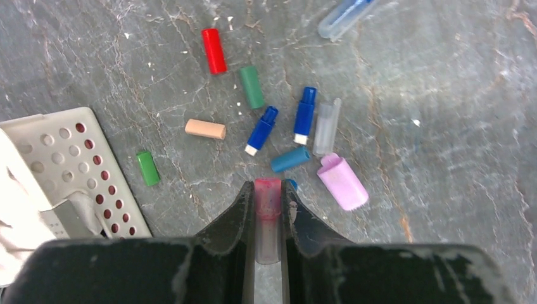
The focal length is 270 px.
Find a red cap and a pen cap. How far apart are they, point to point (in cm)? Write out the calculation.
Red cap: at (209, 33), depth ≈ 19.0 cm
Pen cap: at (336, 174), depth ≈ 20.3 cm
Gap in the image plane ≈ 13.5 cm
Depth gap = 20.3 - 19.0 = 1.3 cm
Straight-line distance = √(gap in the image plane² + depth gap²) = √(13.5² + 1.3²) = 13.6 cm
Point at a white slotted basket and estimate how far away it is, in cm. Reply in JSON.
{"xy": [58, 139], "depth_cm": 20.0}
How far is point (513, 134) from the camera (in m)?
0.187
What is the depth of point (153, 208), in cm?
27.0
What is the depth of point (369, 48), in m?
0.183
